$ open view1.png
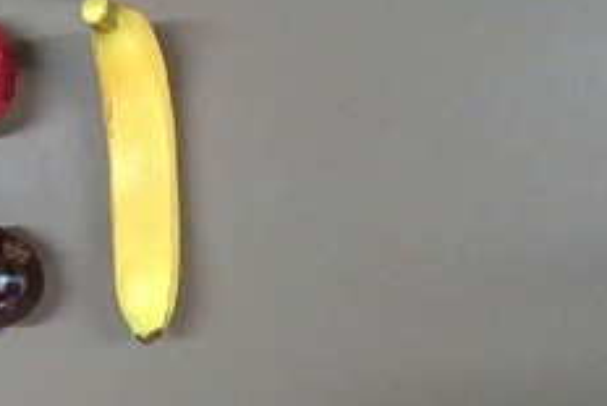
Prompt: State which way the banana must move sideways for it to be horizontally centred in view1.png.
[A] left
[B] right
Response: [B]

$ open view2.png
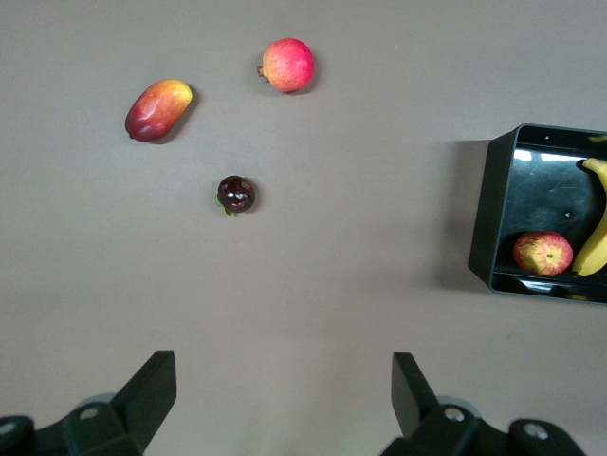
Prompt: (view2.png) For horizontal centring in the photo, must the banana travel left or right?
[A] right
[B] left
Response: [B]

